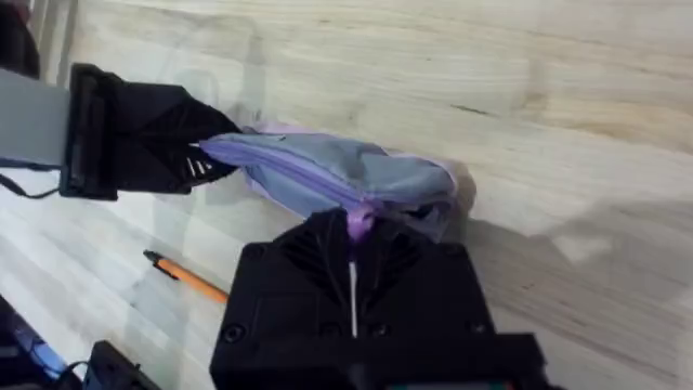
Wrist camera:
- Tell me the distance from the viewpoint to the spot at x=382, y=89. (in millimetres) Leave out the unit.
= 350
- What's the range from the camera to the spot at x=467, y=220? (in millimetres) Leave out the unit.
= 302
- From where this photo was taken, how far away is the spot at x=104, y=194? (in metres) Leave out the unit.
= 0.311
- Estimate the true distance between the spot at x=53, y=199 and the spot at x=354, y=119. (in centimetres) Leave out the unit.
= 52.1
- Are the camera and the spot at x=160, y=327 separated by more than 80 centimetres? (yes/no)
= No.
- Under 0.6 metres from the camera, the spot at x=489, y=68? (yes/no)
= Yes.
